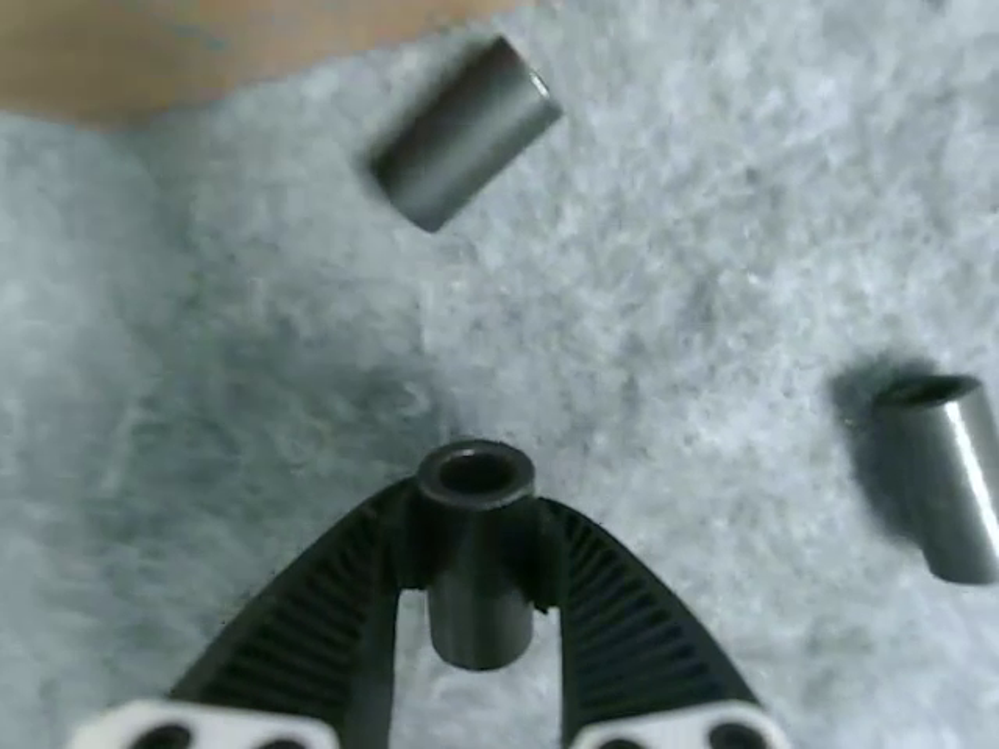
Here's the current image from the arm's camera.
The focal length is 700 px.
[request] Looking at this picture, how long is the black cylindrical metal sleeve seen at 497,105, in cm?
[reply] About 3.4 cm.
